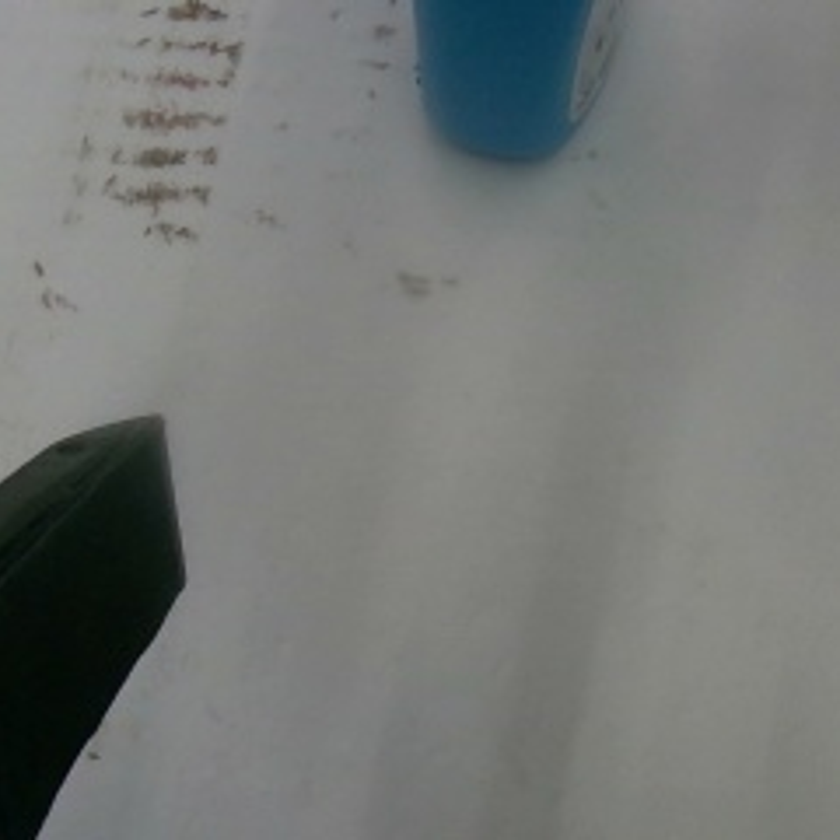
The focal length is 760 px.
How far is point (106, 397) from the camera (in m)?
0.202
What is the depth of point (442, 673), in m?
0.190
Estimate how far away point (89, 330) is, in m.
0.205
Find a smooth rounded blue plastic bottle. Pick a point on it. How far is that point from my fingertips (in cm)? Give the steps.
Where the fingertips would meet: at (520, 470), depth ≈ 11.4 cm
Smooth rounded blue plastic bottle: at (512, 54), depth ≈ 16.4 cm
Ahead = object depth − fingertip depth = 16.4 − 11.4 = 5.0 cm
Right of the fingertips ≈ 0.3 cm
Down from the fingertips ≈ -8.7 cm
Straight-line distance = √(ahead² + right² + down²) = √(5.0² + 0.3² + (-8.7)²) = 10.0 cm
